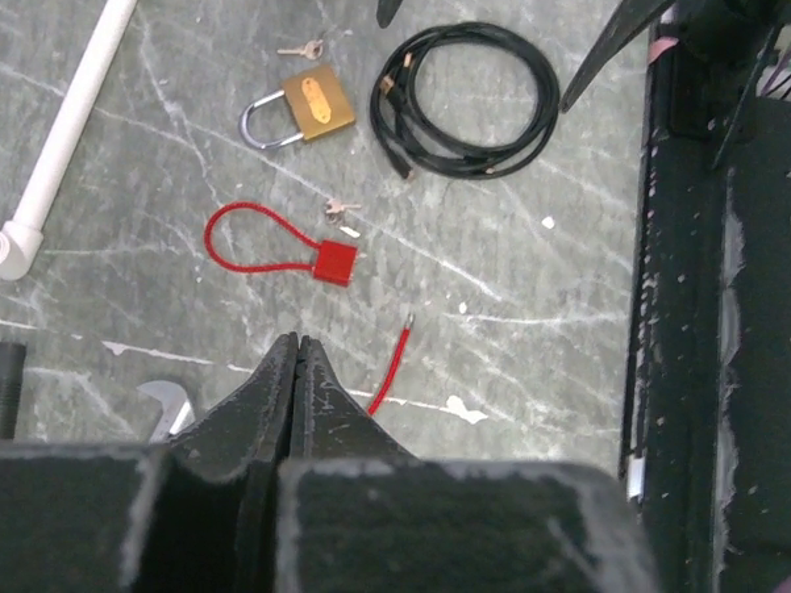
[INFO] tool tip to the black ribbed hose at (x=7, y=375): 42.0 centimetres
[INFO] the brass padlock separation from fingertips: 41.6 centimetres
